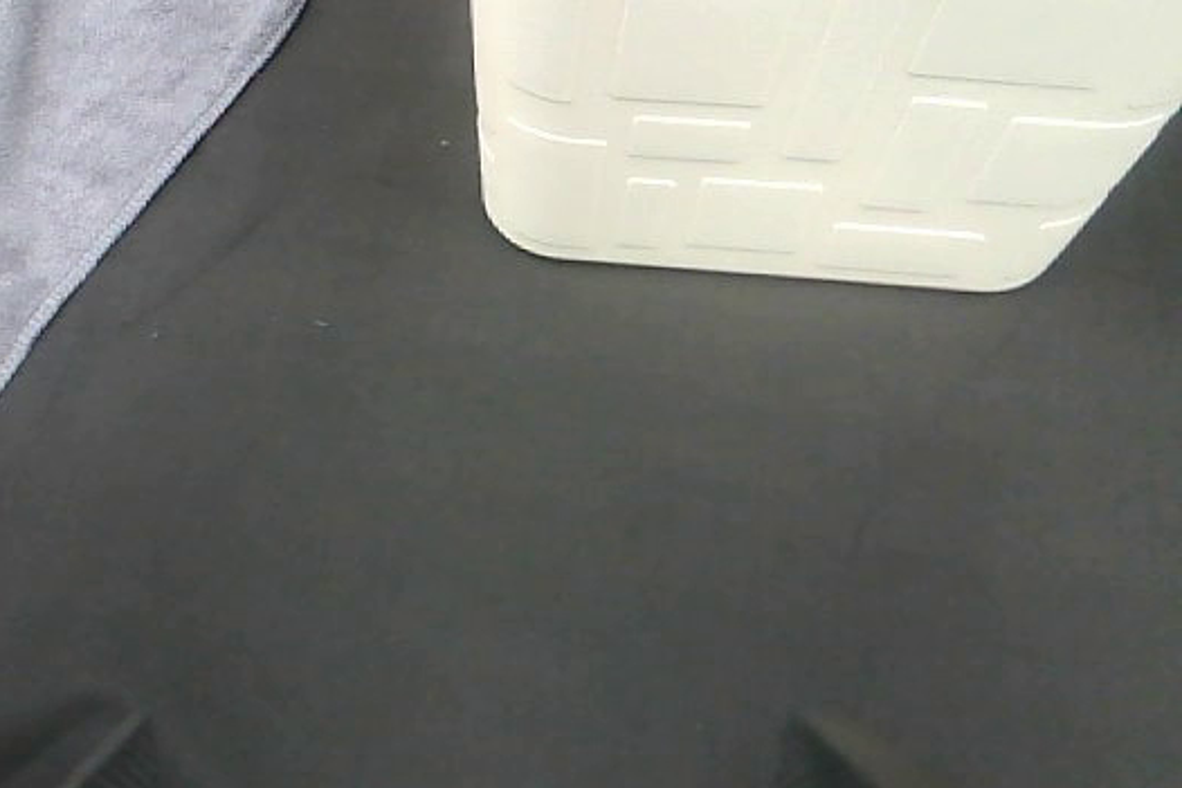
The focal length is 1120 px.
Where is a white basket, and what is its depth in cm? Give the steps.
Location: (929, 144)
Endpoints: (482, 145), (1147, 145)
Span in the image = 1147 - 482 = 665 px
Real span: about 21.0 cm
Depth = focal length * real span / span in the image = 1120 * 21.0 / 665 = 35.4 cm
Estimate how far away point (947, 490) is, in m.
0.379
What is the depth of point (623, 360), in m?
0.404
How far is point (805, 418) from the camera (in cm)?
39.3
